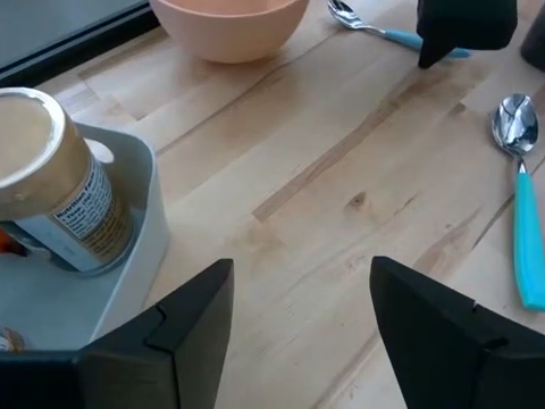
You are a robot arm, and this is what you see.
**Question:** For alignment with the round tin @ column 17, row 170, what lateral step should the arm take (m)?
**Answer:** Left: 0.115 m.

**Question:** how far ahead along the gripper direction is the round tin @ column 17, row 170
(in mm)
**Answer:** 50 mm.

